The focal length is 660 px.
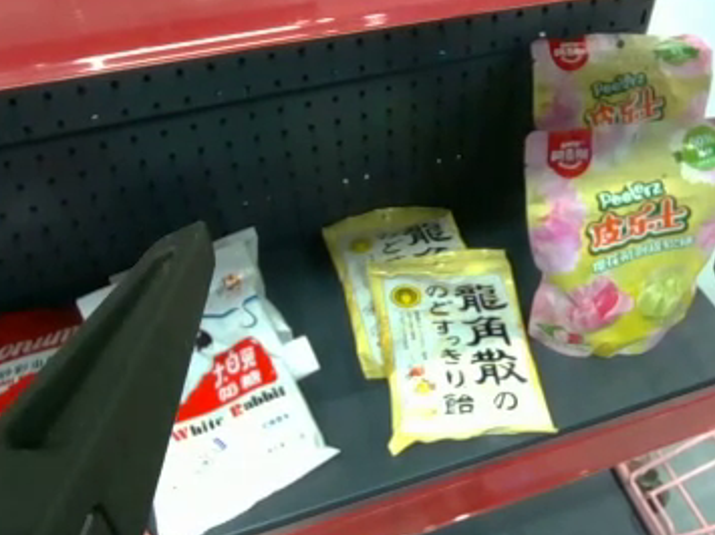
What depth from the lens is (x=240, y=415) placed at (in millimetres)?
507

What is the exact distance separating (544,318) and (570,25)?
0.894ft

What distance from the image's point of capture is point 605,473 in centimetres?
87.6

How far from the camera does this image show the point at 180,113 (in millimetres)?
564

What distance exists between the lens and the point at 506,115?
0.642 m

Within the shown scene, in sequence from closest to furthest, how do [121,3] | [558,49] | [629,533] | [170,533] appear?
[121,3] → [170,533] → [558,49] → [629,533]

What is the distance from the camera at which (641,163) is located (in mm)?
474

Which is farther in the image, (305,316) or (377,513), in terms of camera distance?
(305,316)

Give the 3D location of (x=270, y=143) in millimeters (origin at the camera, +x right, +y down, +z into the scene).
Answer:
(-75, -109, 603)

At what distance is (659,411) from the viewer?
534 mm

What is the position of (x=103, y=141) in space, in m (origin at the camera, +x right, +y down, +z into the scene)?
(-0.204, -0.102, 0.564)

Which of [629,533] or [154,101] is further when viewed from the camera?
[629,533]

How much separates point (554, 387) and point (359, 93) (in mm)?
306

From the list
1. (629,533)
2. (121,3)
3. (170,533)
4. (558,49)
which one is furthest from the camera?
(629,533)

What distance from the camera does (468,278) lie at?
599 mm

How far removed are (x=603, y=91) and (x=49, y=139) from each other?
46.6cm

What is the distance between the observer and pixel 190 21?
0.640 feet

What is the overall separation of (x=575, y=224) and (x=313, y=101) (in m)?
0.250

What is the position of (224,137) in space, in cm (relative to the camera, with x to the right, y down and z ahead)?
(-11.2, -11.1, 58.8)

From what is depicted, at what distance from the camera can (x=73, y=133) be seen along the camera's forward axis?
555mm

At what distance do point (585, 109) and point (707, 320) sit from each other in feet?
0.732

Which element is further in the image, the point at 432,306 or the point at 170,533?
the point at 432,306

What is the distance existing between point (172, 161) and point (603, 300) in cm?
38.1
